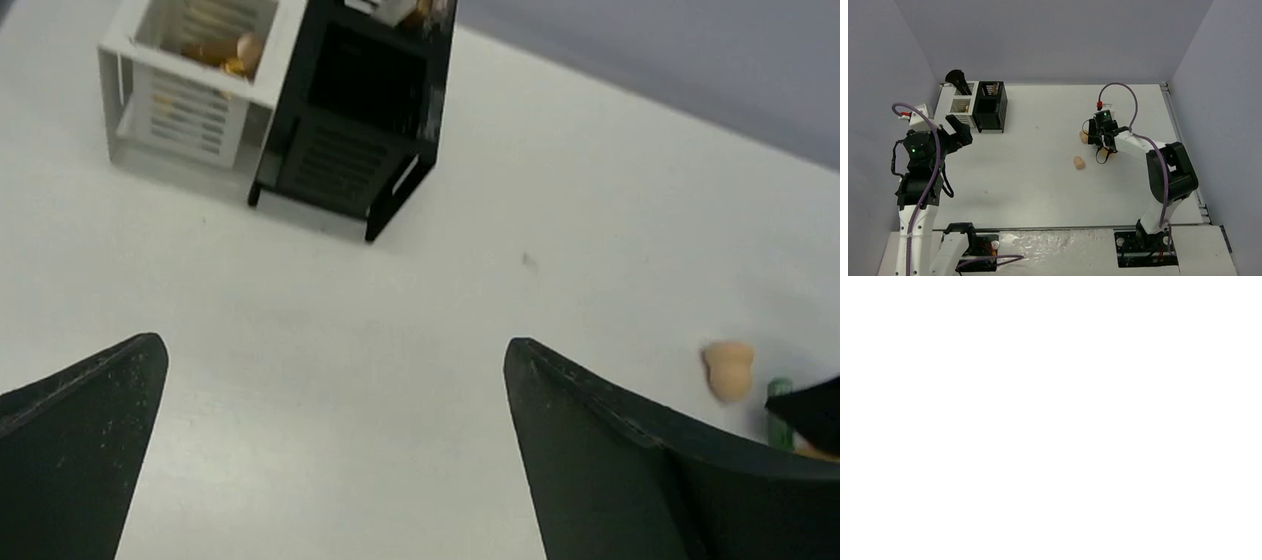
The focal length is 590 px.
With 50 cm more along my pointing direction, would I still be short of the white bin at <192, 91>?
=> no
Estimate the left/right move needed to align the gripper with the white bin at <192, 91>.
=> left by 9.7 cm
